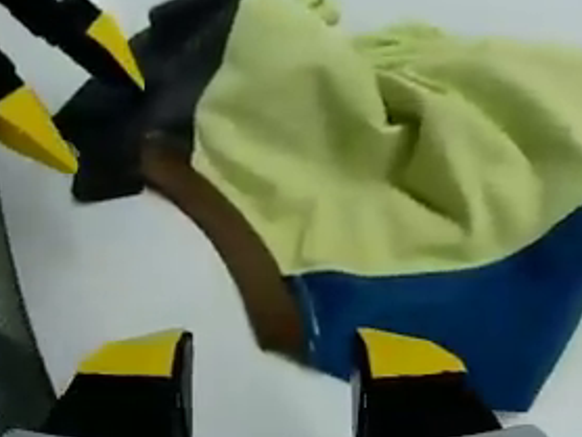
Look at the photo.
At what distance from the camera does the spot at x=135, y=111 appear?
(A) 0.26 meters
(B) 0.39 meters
(A) 0.26 meters

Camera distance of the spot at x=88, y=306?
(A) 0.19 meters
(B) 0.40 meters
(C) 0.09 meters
(A) 0.19 meters

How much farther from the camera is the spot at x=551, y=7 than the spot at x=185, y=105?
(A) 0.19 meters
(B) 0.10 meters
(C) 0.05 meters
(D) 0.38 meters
(B) 0.10 meters

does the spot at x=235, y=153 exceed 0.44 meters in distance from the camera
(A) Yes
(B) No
(B) No

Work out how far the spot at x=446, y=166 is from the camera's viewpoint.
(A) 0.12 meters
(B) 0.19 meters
(B) 0.19 meters

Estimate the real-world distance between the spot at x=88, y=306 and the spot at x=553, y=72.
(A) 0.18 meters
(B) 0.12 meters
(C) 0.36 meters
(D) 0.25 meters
(D) 0.25 meters

